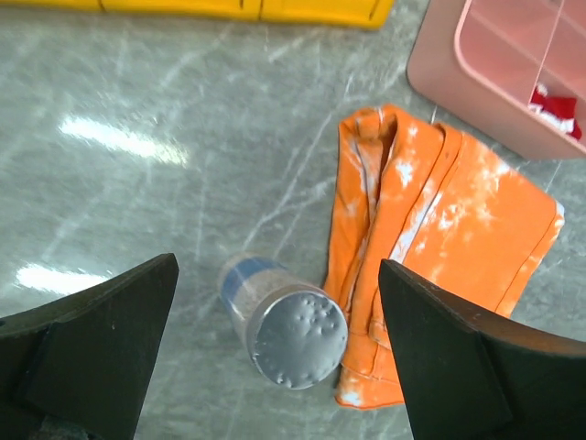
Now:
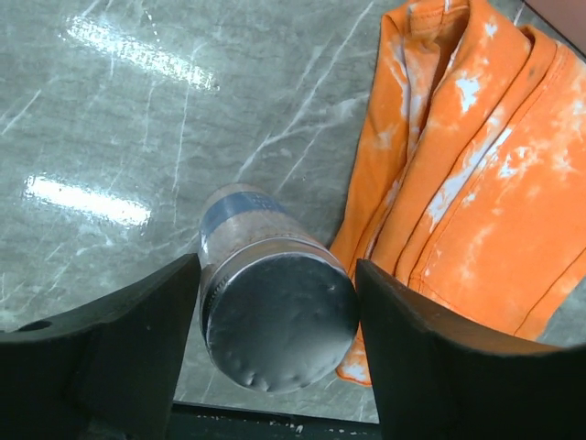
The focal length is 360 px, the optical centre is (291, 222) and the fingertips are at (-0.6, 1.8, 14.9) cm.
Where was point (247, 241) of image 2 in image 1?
[271, 292]
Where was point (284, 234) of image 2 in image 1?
[292, 281]
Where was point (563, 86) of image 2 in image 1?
[472, 161]
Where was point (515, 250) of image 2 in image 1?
[463, 283]
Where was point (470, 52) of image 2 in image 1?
[401, 147]
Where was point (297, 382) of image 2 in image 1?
[310, 380]
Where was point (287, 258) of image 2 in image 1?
[299, 295]
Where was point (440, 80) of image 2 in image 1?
[385, 166]
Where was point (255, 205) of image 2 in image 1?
[266, 269]
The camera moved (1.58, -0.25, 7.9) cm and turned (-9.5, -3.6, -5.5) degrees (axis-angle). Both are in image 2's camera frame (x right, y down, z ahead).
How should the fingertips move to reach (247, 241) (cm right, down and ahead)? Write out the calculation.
In image 1: (271, 292)
Lens distortion: small
Without the rotation = (271, 292) rotated by (9.5, 3.6, 5.5) degrees = (290, 230)
Parallax in x = 290 - 247 = 43 px
Pixels from centre = 290 - 291 = -1 px
Depth = (focal length × move right - pixels from centre × move ahead) / parallax = (360 × 1.58 - (-1) × 7.9) / 43 = (568.8 - (-7.9)) / 43 = 576.7 / 43 = 13.4 cm
Right of the camera = (x - centre x) × depth / focal length = (247 - 291) × 13.4 / 360 = -1.6 cm
Down from the camera = (y - centre y) × depth / focal length = (241 - 222) × 13.4 / 360 = 0.7 cm
Offset = (right, down, depth) - fingertips = (-1.6, 0.7, 13.4) - (-0.6, 1.8, 14.9) = (-1.0, -1.1, -1.5) cm
Between the fingers? no
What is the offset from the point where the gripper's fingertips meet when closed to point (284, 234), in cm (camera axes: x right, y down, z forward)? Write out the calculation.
In image 1: (292, 281)
Lens distortion: small
Without the rotation = (292, 281) rotated by (9.5, 3.6, 5.5) degrees = (312, 222)
Parallax in x = 312 - 284 = 28 px
Pixels from centre = 312 - 291 = 21 px
Depth = (focal length × move right - pixels from centre × move ahead) / parallax = (360 × 1.58 - 21 × 7.9) / 28 = (568.8 - 165.9) / 28 = 402.9 / 28 = 14.4 cm
Right of the camera = (x - centre x) × depth / focal length = (284 - 291) × 14.4 / 360 = -0.3 cm
Down from the camera = (y - centre y) × depth / focal length = (234 - 222) × 14.4 / 360 = 0.5 cm
Offset = (right, down, depth) - fingertips = (-0.3, 0.5, 14.4) - (-0.6, 1.8, 14.9) = (0.3, -1.3, -0.5) cm
Between the fingers? maybe
